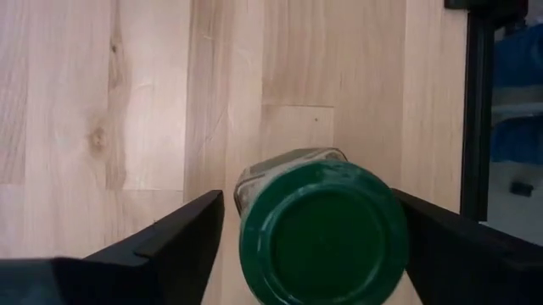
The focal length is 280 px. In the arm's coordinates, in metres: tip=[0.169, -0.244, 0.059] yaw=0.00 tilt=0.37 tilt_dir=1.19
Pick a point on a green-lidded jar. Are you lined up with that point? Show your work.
Green-lidded jar: at (321, 229)
Where the gripper would land: (299, 203)
Gap right in the picture ≈ -0.004 m
Gap up in the picture ≈ 0.000 m
Picture right, in the arm's axes = (cos(yaw), sin(yaw)) = (cos(0.00), sin(0.00)) = (1.000, 0.000)
Picture up, in the arm's axes = (-sin(yaw), cos(yaw)) = (0.000, 1.000)
Move = gap right * picture right + gap up * picture up = -0.004 * (1.000, 0.000) + 0.000 * (0.000, 1.000) = (-0.004, 0.000) m
Target = tip + move = (0.169, -0.244) + (-0.004, 0.000) = (0.165, -0.244) m
Length of the move = sqrt((-0.004)^2 + 0.000^2) = 0.004 m
Lined up (within 0.02 m)? 0.004 < 0.02, so yes
